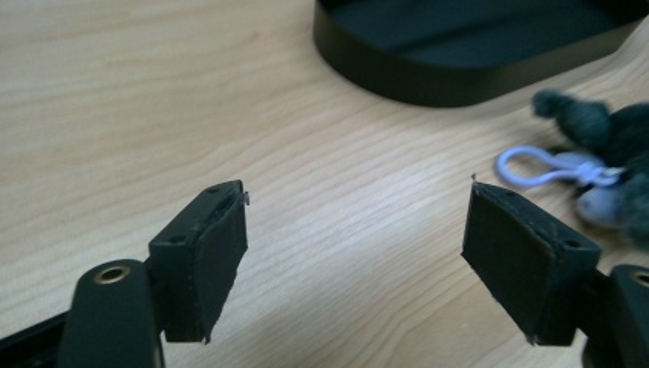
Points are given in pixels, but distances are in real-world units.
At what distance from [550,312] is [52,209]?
18.3 centimetres

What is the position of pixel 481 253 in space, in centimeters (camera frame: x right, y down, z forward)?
(4.1, 1.8, 8.8)

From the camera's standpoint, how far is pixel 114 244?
0.137 m

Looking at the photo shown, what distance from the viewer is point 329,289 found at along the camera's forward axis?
0.444ft

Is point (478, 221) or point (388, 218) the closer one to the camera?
point (478, 221)

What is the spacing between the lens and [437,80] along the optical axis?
0.192m

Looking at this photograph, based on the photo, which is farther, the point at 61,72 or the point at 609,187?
the point at 61,72

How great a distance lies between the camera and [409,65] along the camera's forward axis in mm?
187

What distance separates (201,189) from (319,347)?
0.088 m

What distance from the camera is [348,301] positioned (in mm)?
133

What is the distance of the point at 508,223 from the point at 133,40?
0.803 feet

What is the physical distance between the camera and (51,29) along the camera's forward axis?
21.7 centimetres

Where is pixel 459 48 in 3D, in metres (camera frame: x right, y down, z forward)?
(0.100, -0.101, 0.245)

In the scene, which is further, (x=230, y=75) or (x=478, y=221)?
(x=230, y=75)

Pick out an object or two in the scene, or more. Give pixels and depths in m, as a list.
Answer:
- lilac clip [536, 164]: 0.185 m
- plush [611, 131]: 0.165 m

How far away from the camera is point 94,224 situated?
142 mm

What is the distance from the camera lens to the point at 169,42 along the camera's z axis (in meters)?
0.221

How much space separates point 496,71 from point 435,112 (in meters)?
0.042
